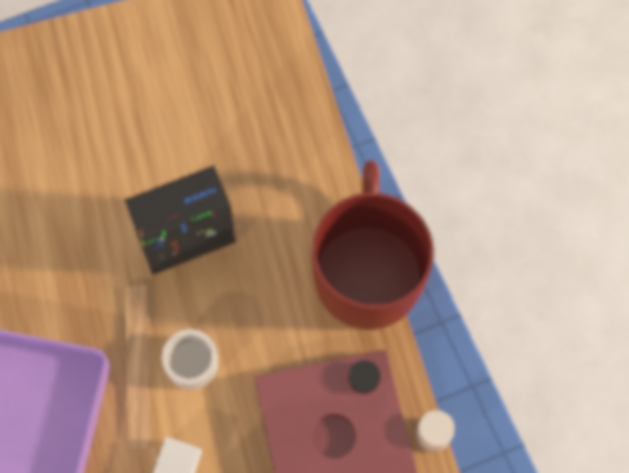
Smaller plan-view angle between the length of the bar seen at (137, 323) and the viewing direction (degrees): 7 deg
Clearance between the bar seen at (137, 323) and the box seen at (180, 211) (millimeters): 8 millimetres
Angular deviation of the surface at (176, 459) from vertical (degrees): 90 deg
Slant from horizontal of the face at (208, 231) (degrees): 90 deg
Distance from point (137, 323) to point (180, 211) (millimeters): 92 millimetres
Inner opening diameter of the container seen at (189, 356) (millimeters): 28 millimetres
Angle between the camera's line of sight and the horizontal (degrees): 71 deg
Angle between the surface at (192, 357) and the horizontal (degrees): 0 deg
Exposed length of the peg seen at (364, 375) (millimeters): 8 millimetres
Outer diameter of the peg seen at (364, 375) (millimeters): 20 millimetres
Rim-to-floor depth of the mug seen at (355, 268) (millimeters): 54 millimetres
